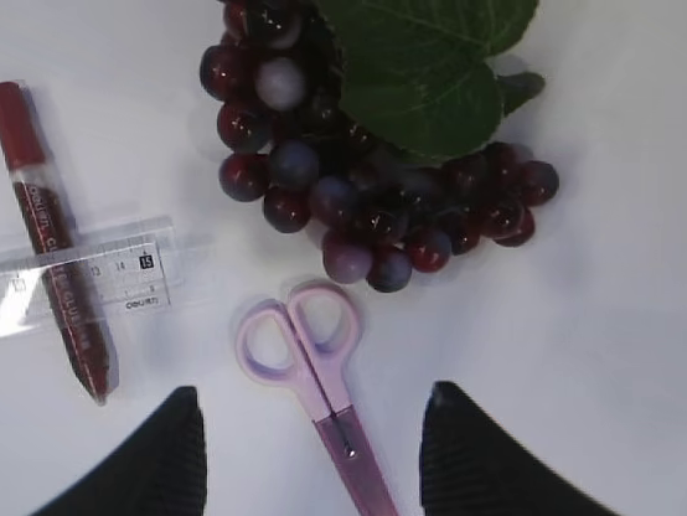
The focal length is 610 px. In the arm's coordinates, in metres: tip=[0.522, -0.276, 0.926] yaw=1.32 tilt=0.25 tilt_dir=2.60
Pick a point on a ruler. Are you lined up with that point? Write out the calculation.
Ruler: pixel (42, 292)
Going straight down, the gripper lands at: (281, 275)
Offset right in the image ~ -0.093 m
Offset up in the image ~ -0.003 m
Image right, in the arm's axes = (cos(yaw), sin(yaw)) = (cos(1.32), sin(1.32)) = (0.248, 0.969)
Image up, in the arm's axes = (-sin(yaw), cos(yaw)) = (-0.969, 0.248)
Move = offset right * image right + offset up * image up = -0.093 * (0.248, 0.969) + (-0.003) * (-0.969, 0.248) = (-0.020, -0.091) m
New position = tip + move = (0.522, -0.276) + (-0.020, -0.091) = (0.502, -0.367) m
Length of the move = sqrt((-0.020)**2 + (-0.091)**2) = 0.093 m
Lined up (within 0.02 m)? 0.093 >= 0.02, so no
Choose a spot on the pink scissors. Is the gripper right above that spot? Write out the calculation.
Pink scissors: pixel (320, 391)
Going straight down, the gripper lands at: (281, 275)
Offset right in the image ~ 0.016 m
Offset up in the image ~ -0.049 m
Image right, in the arm's axes = (cos(yaw), sin(yaw)) = (cos(1.32), sin(1.32)) = (0.248, 0.969)
Image up, in the arm's axes = (-sin(yaw), cos(yaw)) = (-0.969, 0.248)
Move = offset right * image right + offset up * image up = 0.016 * (0.248, 0.969) + (-0.049) * (-0.969, 0.248) = (0.051, 0.003) m
New position = tip + move = (0.522, -0.276) + (0.051, 0.003) = (0.573, -0.273) m
Length of the move = sqrt(0.051**2 + 0.003**2) = 0.051 m
Lined up (within 0.02 m)? 0.051 >= 0.02, so no
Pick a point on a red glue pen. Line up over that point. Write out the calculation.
Red glue pen: pixel (51, 237)
Going straight down, the gripper lands at: (281, 275)
Offset right in the image ~ -0.089 m
Offset up in the image ~ 0.017 m
Image right, in the arm's axes = (cos(yaw), sin(yaw)) = (cos(1.32), sin(1.32)) = (0.248, 0.969)
Image up, in the arm's axes = (-sin(yaw), cos(yaw)) = (-0.969, 0.248)
Move = offset right * image right + offset up * image up = -0.089 * (0.248, 0.969) + 0.017 * (-0.969, 0.248) = (-0.039, -0.082) m
New position = tip + move = (0.522, -0.276) + (-0.039, -0.082) = (0.483, -0.358) m
Length of the move = sqrt((-0.039)**2 + (-0.082)**2) = 0.091 m
Already lined up (within 0.02 m)? 0.091 >= 0.02, so no
